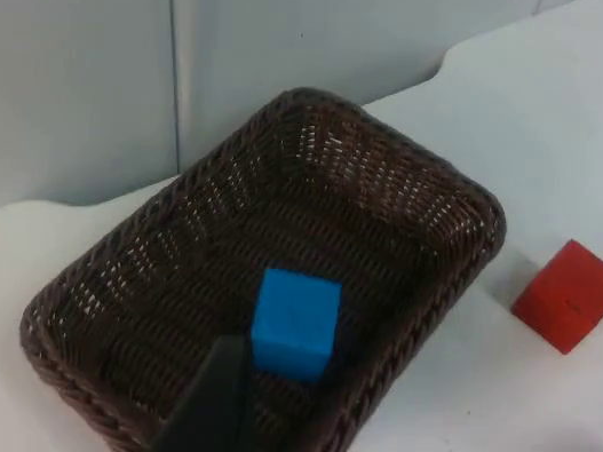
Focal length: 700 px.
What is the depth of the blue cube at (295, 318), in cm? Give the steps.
True span: about 6.6 cm
Edge pixels: (284, 376), (304, 276)
Span in pixels = sqrt((304 - 284)^2 + (376 - 276)^2) = 102 px
Distance = focal length * true span / span in pixels = 700 * 6.6 / 102 = 45.3 cm
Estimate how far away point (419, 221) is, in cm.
51.9
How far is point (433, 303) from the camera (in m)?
0.438
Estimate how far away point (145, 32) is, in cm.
47.5
